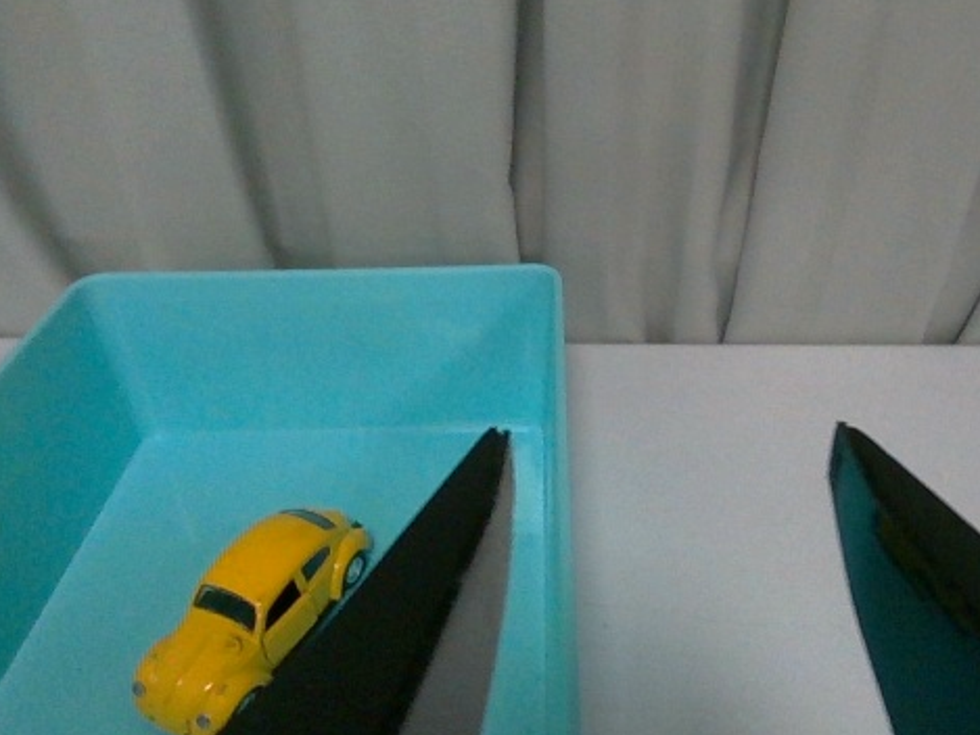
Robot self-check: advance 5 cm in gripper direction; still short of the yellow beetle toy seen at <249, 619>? yes
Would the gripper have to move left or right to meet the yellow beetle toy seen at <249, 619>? left
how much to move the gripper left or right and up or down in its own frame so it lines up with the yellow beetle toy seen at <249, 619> left: 13.7 cm; down: 21.1 cm
